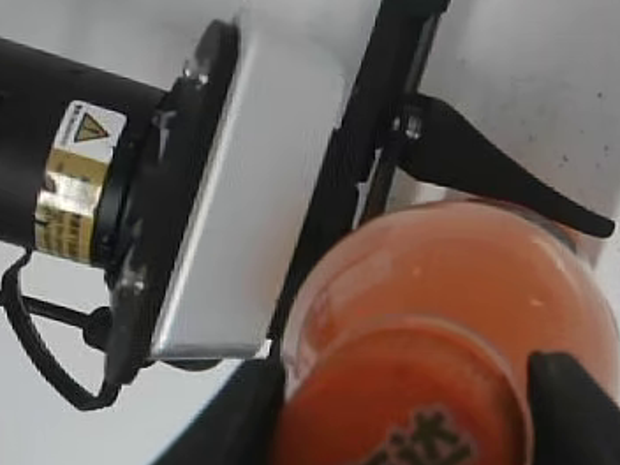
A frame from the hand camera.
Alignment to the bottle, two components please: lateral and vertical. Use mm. It needs 0 millimetres right and 16 millimetres up.
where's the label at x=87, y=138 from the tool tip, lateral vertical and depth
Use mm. Travel 81 millimetres left, 4 millimetres up and 119 millimetres forward.
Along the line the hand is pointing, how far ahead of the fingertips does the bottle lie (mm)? Something like 9 millimetres.
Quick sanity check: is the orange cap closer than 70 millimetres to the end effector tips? yes
